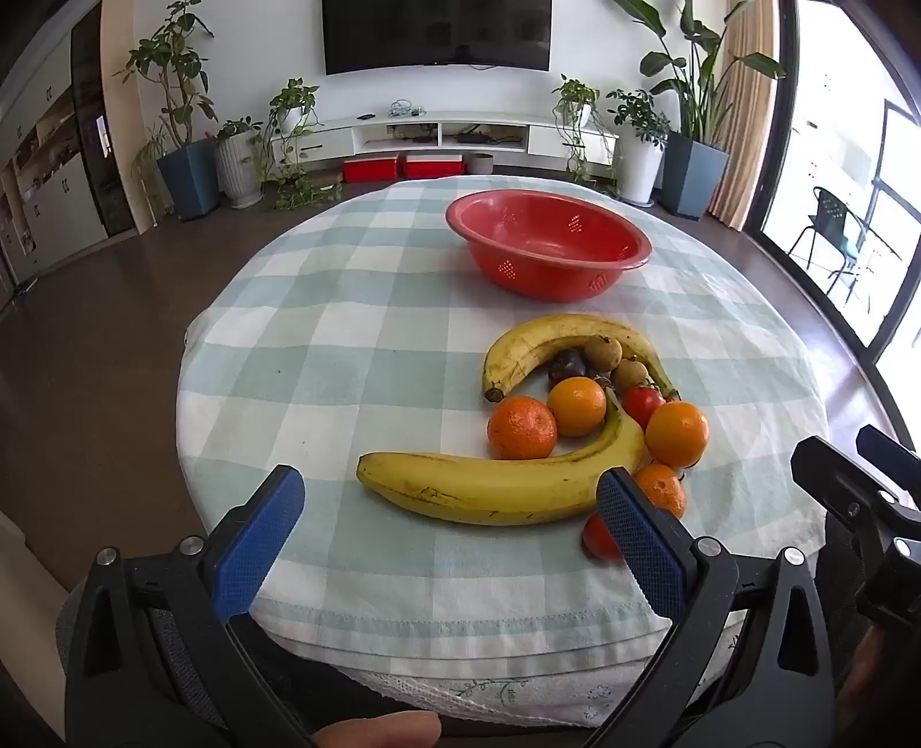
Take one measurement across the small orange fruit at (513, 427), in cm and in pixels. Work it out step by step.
Real size ≈ 3.8 cm
Endpoints: (487, 427), (556, 427)
Size in pixels = 556 - 487 = 69 px
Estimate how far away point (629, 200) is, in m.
1.803
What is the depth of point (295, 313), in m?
0.289
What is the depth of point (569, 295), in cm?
27.3
